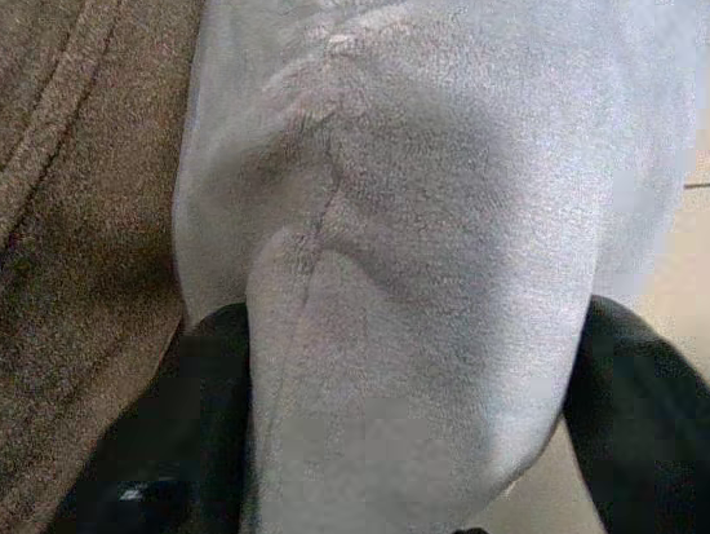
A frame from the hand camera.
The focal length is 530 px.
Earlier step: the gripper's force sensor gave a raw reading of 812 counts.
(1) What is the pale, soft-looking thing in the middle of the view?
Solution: A piece of plush fabric
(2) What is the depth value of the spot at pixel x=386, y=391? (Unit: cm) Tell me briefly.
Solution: Estimated at 6.7 centimetres.
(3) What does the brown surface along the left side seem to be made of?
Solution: It seems to be made of a soft, textured fabric.
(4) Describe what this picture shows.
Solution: A close-up of pale grey plush cloth between two dark gripper fingers, with brown upholstery-like material on the left and a light tiled floor on the right.
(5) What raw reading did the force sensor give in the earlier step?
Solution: The force sensor gave a raw reading of 812 counts.
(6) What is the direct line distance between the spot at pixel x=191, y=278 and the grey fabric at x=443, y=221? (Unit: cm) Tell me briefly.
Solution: 6.2 centimetres
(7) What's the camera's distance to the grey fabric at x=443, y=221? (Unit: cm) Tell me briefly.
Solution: About 6.6 centimetres.
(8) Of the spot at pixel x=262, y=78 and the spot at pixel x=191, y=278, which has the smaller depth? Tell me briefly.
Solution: That's the spot at pixel x=262, y=78.
